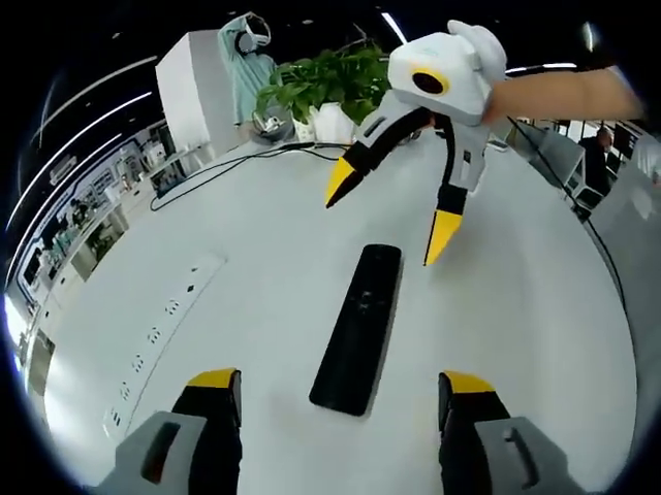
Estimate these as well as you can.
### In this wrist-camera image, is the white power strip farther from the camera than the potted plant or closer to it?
closer

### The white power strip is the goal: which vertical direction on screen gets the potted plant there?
down

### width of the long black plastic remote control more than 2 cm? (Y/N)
Y

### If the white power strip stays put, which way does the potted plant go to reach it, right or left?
left

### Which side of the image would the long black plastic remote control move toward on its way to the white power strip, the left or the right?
left

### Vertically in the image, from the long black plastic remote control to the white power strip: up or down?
up

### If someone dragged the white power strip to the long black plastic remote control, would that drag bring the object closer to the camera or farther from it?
closer

